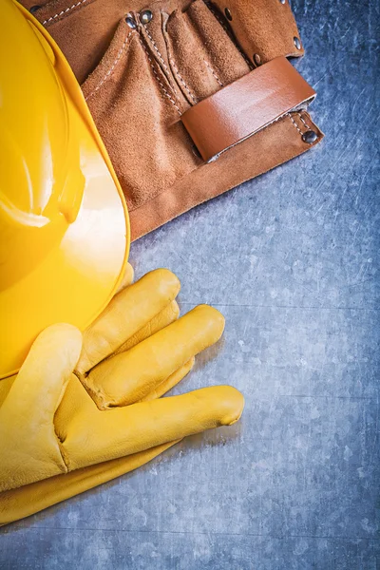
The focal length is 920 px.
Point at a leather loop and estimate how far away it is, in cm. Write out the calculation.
Position in the image: (246, 106)
Endpoints: (192, 138), (300, 76)
Span in the image = sqrt((300 - 192)^2 + (138 - 76)^2) = 125 px
True span: about 8.6 cm
Distance = focal length * true span / span in the image = 920 * 8.6 / 125 = 63.3 cm
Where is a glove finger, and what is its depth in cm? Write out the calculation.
Position in the image: (148, 424)
Endpoints: (63, 446), (243, 399)
Span in the image = sqrt((243 - 63)^2 + (446 - 399)^2) = 186 px
True span: about 12.4 cm
Distance = focal length * true span / span in the image = 920 * 12.4 / 186 = 61.3 cm
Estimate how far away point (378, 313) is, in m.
0.672
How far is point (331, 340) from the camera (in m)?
0.669
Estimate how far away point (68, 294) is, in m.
0.603
